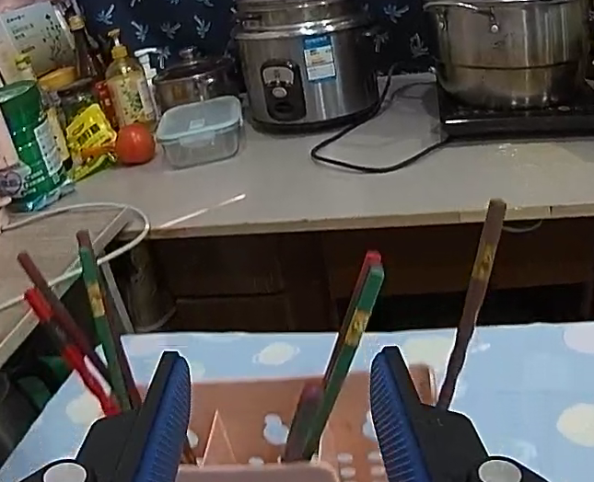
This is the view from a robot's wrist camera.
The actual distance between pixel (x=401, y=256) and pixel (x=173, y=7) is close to 32.3 inches.
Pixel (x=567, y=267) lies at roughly 32.0 inches from the camera.
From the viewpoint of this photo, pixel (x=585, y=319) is 34.8 inches away.
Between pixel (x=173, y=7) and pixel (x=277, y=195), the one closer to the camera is pixel (x=277, y=195).
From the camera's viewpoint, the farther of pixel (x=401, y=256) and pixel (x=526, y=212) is pixel (x=401, y=256).
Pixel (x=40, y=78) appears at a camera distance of 44.6 inches.
